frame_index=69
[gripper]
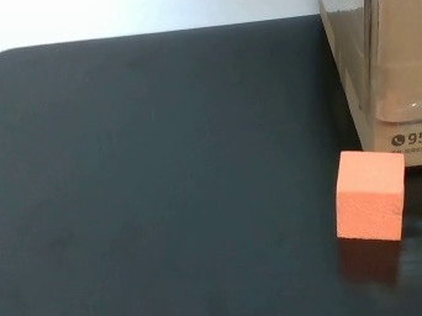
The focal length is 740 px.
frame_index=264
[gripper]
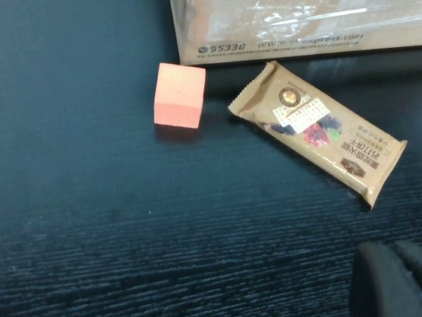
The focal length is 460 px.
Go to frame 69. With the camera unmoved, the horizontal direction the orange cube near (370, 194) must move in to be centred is left.
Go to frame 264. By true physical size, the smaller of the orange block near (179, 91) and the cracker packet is the orange block.
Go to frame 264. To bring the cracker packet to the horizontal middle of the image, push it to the left.
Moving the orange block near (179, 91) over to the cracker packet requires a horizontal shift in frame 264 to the right.
